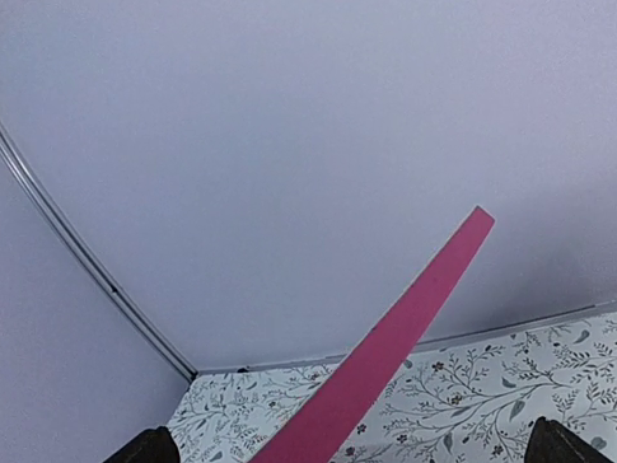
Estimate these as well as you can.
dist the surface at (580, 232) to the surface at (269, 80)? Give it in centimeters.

Somewhere around 43.8 cm.

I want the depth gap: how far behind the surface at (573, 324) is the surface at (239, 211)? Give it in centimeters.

About 15.2 cm.

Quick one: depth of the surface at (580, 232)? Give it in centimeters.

It's 47.0 cm away.

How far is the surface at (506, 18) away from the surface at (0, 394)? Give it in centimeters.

Somewhere around 99.7 cm.

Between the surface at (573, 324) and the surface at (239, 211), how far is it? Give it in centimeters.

That's roughly 51.7 cm.

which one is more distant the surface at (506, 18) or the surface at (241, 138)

The surface at (241, 138), it's more distant.

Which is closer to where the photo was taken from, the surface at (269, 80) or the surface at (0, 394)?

The surface at (269, 80) is the nearer one.

